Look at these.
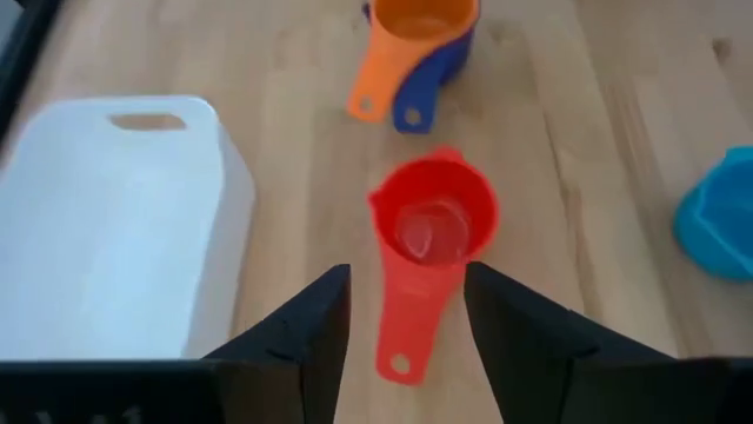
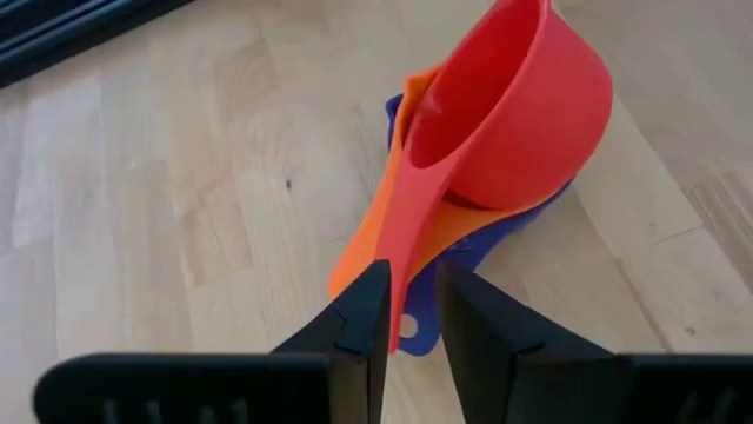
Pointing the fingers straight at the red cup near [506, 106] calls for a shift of 1.1 in to the right and 1.8 in up.
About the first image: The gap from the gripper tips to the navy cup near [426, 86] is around 8.2 in.
